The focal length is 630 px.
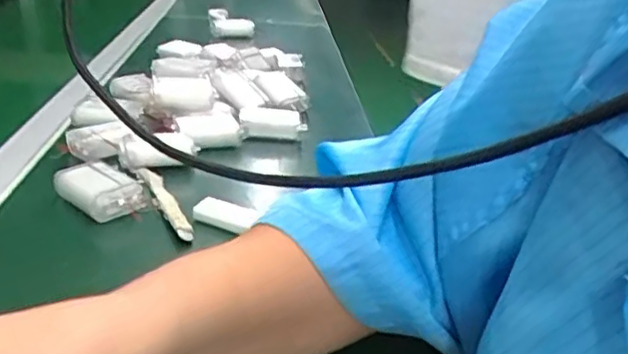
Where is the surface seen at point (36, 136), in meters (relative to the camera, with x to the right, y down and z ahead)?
(-0.254, -0.037, 0.577)

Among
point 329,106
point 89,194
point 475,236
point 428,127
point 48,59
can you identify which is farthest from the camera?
point 329,106

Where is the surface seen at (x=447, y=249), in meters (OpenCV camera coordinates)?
(0.060, 0.033, 0.285)

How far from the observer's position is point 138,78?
2.222 feet

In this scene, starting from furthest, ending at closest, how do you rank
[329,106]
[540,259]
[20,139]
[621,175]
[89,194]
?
[329,106] → [20,139] → [89,194] → [540,259] → [621,175]

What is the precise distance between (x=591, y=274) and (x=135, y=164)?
0.394 metres

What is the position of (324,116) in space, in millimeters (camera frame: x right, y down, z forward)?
(17, -100, 1039)

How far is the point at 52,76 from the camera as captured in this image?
2.786 feet

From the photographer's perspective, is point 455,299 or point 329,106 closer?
point 455,299

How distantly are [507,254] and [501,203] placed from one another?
0.021 meters

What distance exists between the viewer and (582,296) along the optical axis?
210mm

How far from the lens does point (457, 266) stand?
0.935ft

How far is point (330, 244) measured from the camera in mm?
276

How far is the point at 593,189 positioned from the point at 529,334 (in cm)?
5.7

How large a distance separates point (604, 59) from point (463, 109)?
0.074m

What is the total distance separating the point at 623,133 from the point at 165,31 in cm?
102.0

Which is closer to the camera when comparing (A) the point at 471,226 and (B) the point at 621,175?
(B) the point at 621,175

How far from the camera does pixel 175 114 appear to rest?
0.596m

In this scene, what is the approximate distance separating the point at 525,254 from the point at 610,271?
0.115 feet

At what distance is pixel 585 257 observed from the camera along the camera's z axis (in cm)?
21.1

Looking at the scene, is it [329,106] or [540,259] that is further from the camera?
[329,106]

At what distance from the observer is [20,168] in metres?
0.525

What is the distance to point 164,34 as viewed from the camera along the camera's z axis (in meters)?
1.122
